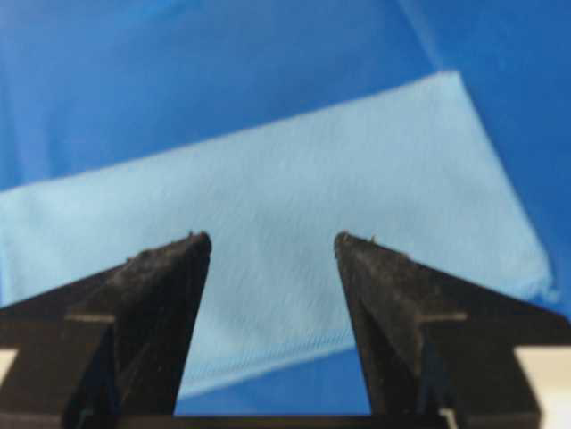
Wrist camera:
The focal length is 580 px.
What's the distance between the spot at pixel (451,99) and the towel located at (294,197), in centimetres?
about 11.9 centimetres
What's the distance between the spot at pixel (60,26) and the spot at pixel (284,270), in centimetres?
about 25.8 centimetres
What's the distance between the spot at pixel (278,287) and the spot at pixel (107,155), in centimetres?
about 14.3 centimetres
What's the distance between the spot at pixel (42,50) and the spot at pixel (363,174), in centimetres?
about 24.9 centimetres
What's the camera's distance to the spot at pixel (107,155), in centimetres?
about 36.6 centimetres
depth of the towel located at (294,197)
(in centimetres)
about 33.9 centimetres
